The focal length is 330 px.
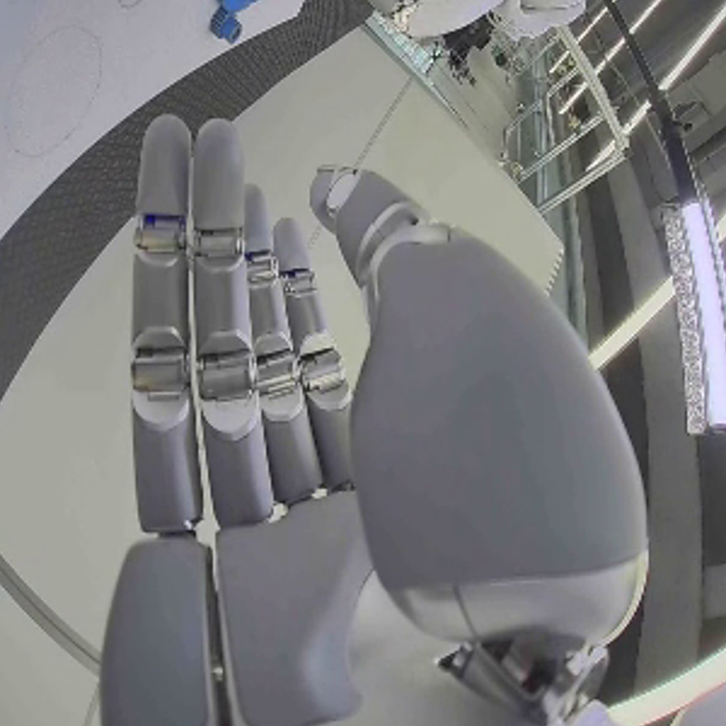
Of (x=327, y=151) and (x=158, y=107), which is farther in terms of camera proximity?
(x=327, y=151)

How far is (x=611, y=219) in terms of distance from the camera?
7.257ft

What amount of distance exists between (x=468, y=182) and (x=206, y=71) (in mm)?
1091

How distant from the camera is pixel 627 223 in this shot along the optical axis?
6.729 feet

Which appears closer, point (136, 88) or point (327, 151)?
point (136, 88)

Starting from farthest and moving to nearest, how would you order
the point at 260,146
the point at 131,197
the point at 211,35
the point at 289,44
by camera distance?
1. the point at 260,146
2. the point at 289,44
3. the point at 131,197
4. the point at 211,35

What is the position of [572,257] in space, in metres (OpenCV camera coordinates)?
(1.706, -0.636, 2.249)

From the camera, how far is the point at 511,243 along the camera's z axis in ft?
3.918

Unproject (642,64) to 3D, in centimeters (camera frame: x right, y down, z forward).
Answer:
(57.4, -46.4, 38.4)

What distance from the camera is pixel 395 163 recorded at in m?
1.001

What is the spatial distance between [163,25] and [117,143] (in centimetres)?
8.1

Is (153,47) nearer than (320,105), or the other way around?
(153,47)

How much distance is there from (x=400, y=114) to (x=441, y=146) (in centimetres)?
18.3

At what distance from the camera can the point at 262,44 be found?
0.906ft

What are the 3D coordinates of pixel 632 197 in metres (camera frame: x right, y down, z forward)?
(2.320, -1.049, 2.029)

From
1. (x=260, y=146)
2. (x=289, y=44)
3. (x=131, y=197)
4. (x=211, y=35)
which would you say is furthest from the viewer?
(x=260, y=146)

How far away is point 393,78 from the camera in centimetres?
97.5

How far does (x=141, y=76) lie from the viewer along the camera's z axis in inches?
5.99

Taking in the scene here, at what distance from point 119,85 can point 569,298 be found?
9.019 ft

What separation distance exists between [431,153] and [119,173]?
106.9 centimetres

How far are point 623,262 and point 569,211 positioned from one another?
595 mm

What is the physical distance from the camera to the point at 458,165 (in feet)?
3.565

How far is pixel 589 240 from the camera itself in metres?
2.333
